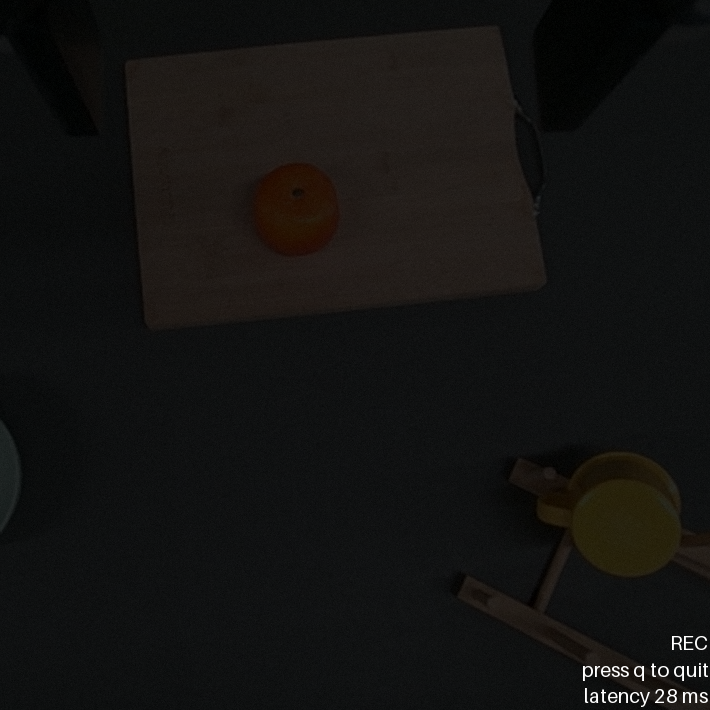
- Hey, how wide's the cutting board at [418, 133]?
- 12.8 in.
